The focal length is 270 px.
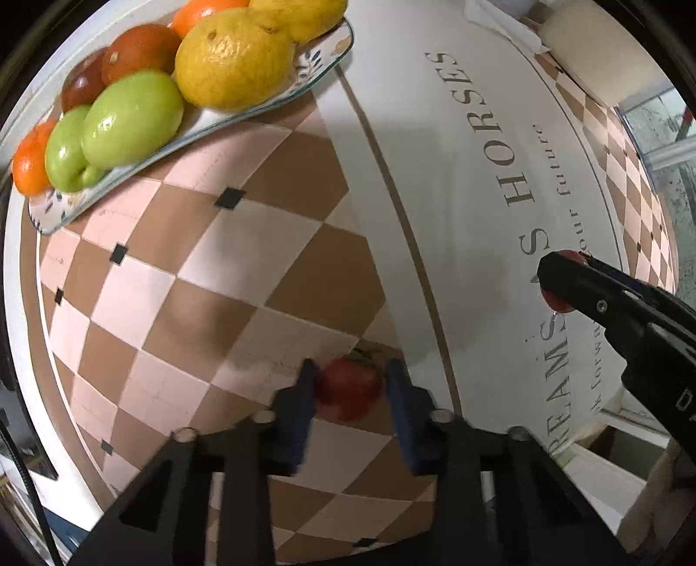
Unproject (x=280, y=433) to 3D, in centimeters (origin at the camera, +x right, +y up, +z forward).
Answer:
(-2.2, -4.4, 7.5)

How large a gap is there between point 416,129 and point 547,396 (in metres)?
0.212

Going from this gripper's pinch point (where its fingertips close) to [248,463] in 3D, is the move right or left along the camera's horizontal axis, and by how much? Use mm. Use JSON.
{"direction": "left", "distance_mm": 27}

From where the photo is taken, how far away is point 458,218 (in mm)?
144

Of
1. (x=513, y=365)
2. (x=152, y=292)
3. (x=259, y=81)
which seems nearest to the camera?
(x=259, y=81)

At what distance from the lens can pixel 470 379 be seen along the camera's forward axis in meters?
0.144

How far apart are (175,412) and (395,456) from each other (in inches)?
5.45

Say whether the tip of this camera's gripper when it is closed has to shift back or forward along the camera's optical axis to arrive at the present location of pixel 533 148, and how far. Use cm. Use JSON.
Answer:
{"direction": "forward", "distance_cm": 2.1}

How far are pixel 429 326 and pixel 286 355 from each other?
0.078 m

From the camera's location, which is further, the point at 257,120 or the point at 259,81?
the point at 257,120

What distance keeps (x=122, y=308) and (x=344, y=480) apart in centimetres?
17.7

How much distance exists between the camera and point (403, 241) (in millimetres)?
140

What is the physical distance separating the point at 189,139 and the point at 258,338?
4.72 inches

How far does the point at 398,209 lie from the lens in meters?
0.140

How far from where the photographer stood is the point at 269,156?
0.437 feet

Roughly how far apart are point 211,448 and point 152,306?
104mm

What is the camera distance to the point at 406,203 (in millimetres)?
141

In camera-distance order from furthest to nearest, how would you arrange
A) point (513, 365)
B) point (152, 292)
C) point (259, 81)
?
1. point (513, 365)
2. point (152, 292)
3. point (259, 81)

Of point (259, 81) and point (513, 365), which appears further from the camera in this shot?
point (513, 365)

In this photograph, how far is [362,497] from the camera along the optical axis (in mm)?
138

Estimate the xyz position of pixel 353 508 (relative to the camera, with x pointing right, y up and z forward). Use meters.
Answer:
(0.002, -0.143, 0.137)

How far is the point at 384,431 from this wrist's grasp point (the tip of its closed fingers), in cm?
4.8

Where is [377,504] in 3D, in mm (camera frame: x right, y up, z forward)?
(19, -140, 139)

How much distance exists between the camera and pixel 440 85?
0.473 feet

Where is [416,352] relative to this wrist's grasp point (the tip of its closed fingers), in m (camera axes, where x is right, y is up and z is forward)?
(0.037, 0.004, 0.010)

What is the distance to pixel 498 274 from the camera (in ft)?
0.480
